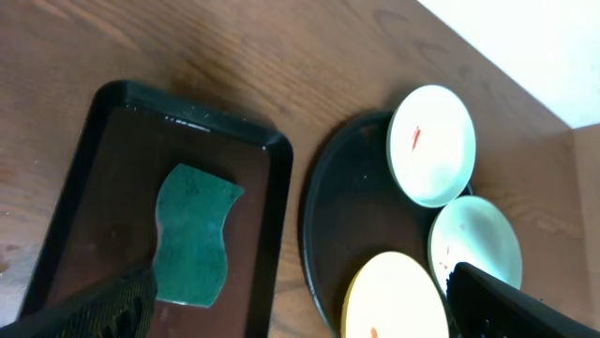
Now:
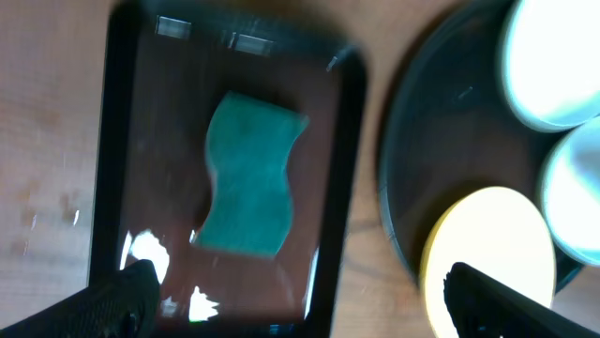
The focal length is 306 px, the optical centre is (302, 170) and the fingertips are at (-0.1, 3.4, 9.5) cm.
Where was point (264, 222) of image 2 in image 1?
[202, 275]
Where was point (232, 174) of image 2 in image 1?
[176, 230]
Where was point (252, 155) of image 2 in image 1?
[196, 213]
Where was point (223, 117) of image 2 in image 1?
[173, 182]
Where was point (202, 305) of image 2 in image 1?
out of view
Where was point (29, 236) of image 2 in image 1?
out of view
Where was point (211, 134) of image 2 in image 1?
[161, 196]
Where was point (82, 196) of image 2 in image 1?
[15, 254]
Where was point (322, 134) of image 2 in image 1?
[254, 204]
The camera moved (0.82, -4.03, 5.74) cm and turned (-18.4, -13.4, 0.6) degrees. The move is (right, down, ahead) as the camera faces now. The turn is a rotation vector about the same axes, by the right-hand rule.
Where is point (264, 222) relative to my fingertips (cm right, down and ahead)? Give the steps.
Same point in image 1: (202, 275)
Lens distortion: small
Corrected for the turn = (202, 275) rotated by (18.4, 13.4, -0.6) degrees = (281, 171)
Shift in y = 171 - 222 = -51 px
Pixels from centre = 171 - 170 = 1 px
Depth = (focal length * move down - pixels from centre * move ahead) / shift = (306 * (-4.03) - 1 * 5.74) / (-51) = (-1233.18 - 5.74) / (-51) = -1238.92 / (-51) = 24.3 cm
Right of the camera = (x - centre x) * depth / focal length = (264 - 302) * 24.3 / 306 = -3.0 cm
Down from the camera = (y - centre y) * depth / focal length = (222 - 170) * 24.3 / 306 = 4.1 cm
Offset = (right, down, depth) - fingertips = (-3.0, 4.1, 24.3) - (-0.1, 3.4, 9.5) = (-2.9, 0.7, 14.8) cm
Between the fingers? no
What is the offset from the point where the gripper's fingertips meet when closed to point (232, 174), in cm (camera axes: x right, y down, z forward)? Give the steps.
Same point in image 1: (176, 230)
Lens distortion: small
Corrected for the turn = (176, 230) rotated by (18.4, 13.4, -0.6) degrees = (255, 131)
Shift in y = 131 - 174 = -43 px
Pixels from centre = 131 - 170 = -39 px
Depth = (focal length * move down - pixels from centre * move ahead) / shift = (306 * (-4.03) - (-39) * 5.74) / (-43) = (-1233.18 - (-223.86)) / (-43) = -1009.32 / (-43) = 23.5 cm
Right of the camera = (x - centre x) * depth / focal length = (232 - 302) * 23.5 / 306 = -5.4 cm
Down from the camera = (y - centre y) * depth / focal length = (174 - 170) * 23.5 / 306 = 0.3 cm
Offset = (right, down, depth) - fingertips = (-5.4, 0.3, 23.5) - (-0.1, 3.4, 9.5) = (-5.3, -3.1, 14.0) cm
Between the fingers? no
